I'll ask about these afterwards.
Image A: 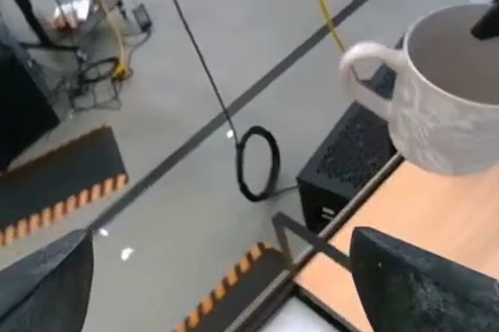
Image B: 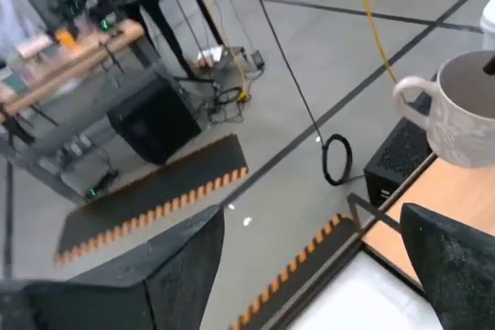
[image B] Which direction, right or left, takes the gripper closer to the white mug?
Right.
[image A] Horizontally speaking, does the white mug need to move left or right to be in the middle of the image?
Left.
